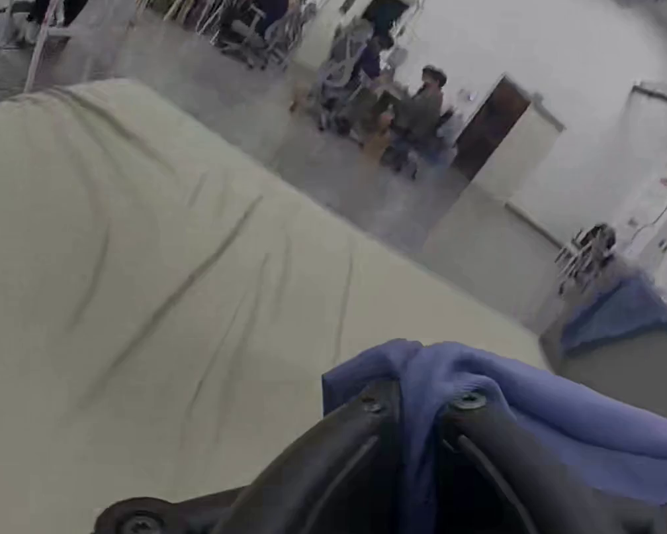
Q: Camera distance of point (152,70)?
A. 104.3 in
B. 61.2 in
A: A. 104.3 in
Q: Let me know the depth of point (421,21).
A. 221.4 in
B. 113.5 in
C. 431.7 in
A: A. 221.4 in
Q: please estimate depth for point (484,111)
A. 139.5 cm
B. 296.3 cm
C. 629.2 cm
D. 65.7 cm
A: C. 629.2 cm
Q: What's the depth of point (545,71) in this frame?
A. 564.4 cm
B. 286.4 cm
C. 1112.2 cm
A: A. 564.4 cm
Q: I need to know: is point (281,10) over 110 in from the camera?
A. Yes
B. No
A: A. Yes
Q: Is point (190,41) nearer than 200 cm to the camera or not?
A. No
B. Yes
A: A. No
